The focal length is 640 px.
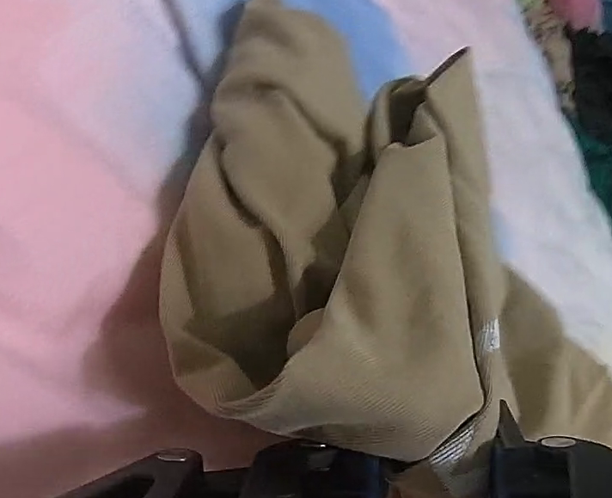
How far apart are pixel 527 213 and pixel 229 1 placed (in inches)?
13.43

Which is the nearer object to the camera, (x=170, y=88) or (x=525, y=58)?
(x=170, y=88)

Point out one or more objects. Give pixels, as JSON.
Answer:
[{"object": "tan garment", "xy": [339, 255]}]

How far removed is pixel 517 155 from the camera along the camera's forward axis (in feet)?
1.673

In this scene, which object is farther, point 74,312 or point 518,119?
point 518,119

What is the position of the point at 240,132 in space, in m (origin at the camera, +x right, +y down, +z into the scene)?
(-0.019, -0.032, 0.175)

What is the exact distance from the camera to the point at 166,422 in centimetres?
16.7

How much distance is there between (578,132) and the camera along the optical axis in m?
1.298

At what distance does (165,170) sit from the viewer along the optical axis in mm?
191

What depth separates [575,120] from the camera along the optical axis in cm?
130.2

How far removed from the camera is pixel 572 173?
632 millimetres

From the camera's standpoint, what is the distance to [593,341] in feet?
1.888

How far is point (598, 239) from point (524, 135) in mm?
200

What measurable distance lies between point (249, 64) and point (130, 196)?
0.053 m

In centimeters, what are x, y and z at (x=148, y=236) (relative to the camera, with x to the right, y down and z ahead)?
(-4.6, -0.3, 18.0)

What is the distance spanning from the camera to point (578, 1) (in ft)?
4.272

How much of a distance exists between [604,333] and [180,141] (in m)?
0.552

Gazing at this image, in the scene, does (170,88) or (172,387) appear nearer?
(172,387)
